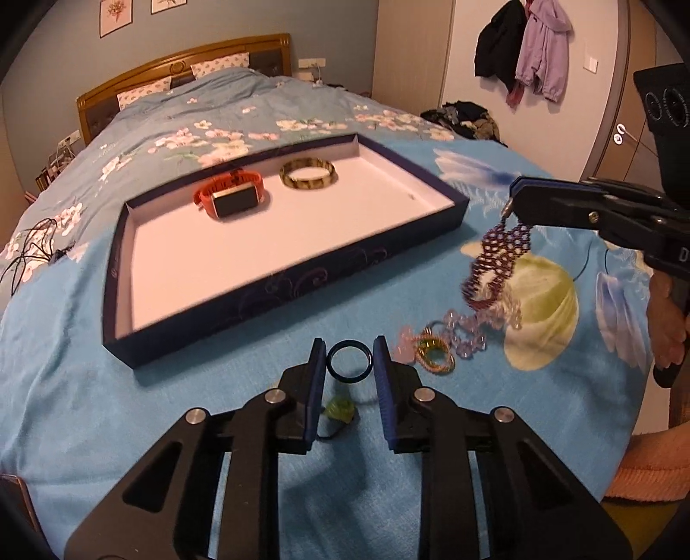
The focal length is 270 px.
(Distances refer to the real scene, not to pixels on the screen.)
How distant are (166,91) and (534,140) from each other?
2406 mm

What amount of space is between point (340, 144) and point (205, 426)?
330 mm

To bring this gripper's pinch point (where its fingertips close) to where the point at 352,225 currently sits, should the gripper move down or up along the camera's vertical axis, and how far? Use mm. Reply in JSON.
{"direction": "up", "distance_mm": 79}

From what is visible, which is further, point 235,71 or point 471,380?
point 235,71

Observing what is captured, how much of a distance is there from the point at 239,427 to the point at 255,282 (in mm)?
90

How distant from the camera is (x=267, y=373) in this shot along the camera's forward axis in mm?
136

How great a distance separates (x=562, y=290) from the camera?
7.32 inches

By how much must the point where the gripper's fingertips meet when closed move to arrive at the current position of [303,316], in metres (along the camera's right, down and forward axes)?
(-0.027, -0.010, 0.032)

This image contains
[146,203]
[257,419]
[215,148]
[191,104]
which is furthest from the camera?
[191,104]

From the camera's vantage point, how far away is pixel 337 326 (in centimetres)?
16.0

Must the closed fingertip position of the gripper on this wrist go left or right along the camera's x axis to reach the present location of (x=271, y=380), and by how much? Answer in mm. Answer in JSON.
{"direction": "left", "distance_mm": 42}

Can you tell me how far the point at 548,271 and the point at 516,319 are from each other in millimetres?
82

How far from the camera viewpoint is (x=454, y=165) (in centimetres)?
33.4

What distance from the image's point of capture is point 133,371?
12.2 centimetres

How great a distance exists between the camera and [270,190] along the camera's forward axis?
258 mm

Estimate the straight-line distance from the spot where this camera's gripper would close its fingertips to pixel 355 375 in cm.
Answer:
2.1

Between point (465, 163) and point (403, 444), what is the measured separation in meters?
0.395

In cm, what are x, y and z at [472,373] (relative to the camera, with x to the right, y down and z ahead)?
(7.5, 5.8, 14.0)

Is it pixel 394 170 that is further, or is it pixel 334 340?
pixel 394 170

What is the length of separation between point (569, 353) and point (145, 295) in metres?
0.331

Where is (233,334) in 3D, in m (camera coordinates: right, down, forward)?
(-0.071, 0.035, 0.150)

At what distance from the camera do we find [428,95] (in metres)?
1.680

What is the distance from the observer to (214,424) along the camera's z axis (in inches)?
2.63

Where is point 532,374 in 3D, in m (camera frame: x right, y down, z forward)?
(0.123, 0.065, 0.137)

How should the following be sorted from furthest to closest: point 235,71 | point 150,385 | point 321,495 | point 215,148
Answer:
1. point 235,71
2. point 215,148
3. point 150,385
4. point 321,495

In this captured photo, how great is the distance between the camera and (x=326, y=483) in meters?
0.098

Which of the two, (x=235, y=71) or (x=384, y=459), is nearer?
(x=384, y=459)
